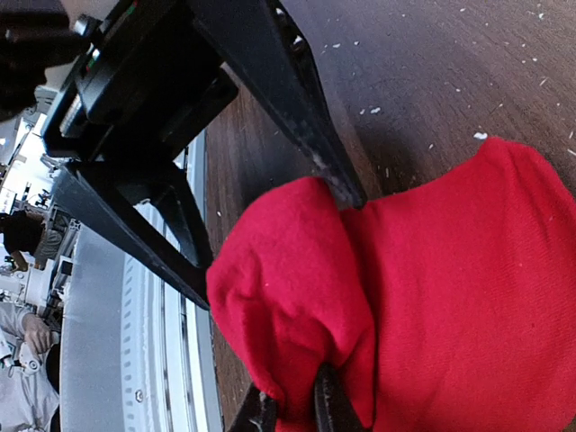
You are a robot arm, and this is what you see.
Query: Is pixel [195, 69] nearer to the camera than pixel [451, 338], or the other way round?
Result: The closer one is pixel [451, 338].
Query: What's farther from the viewpoint: pixel [162, 55] or pixel [261, 129]?
Result: Pixel [261, 129], by depth.
Query: Going by depth from the camera, is pixel [540, 310] the nearer one relative to pixel [429, 306]? Yes or no?
Result: Yes.
Query: How much distance separates the camera from pixel [499, 301]?
Result: Its depth is about 0.064 meters.
